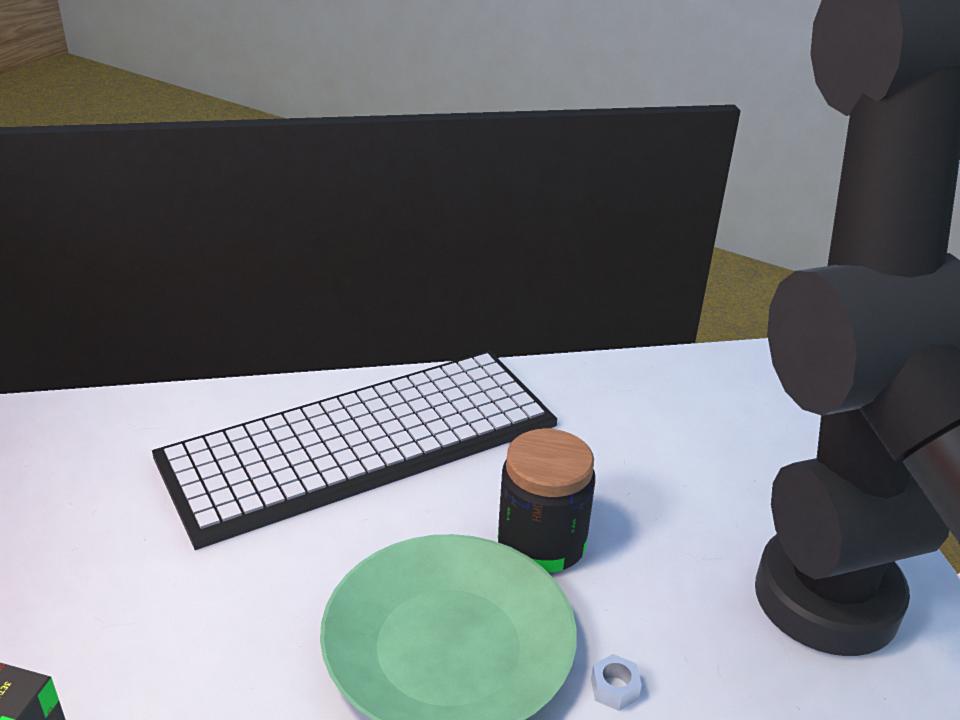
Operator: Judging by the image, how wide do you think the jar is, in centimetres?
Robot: 7.3 centimeters
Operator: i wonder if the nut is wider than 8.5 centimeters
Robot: nope
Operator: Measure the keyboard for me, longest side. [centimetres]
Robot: 35.4 centimeters
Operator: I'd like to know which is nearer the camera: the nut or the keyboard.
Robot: the nut
